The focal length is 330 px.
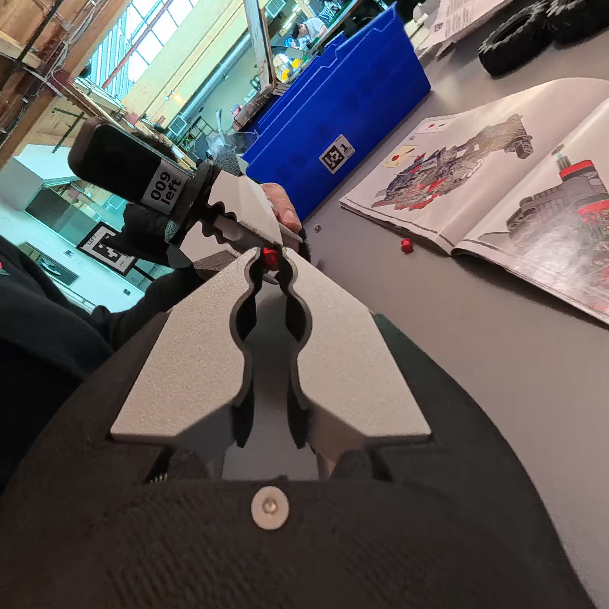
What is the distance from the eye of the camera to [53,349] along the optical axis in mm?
238

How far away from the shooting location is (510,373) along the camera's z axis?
0.150 meters

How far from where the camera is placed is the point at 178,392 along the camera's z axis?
0.071 meters

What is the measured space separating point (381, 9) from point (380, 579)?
449.0cm

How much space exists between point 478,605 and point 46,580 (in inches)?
2.16

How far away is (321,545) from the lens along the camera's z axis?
0.161ft

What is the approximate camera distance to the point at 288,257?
0.121 m

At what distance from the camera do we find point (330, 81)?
1.187 feet

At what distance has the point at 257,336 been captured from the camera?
33.1cm

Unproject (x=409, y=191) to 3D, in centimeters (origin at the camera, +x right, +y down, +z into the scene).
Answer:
(8.4, -9.6, 27.7)

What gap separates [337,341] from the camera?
0.087 m

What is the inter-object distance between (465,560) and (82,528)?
0.176ft

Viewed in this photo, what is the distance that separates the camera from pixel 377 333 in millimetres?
91

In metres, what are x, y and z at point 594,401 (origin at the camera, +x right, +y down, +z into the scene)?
(0.097, 0.032, 0.127)

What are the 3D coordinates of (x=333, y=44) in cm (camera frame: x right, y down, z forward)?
(6.1, -60.0, 71.6)

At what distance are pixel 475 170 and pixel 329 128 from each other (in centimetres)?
22.5
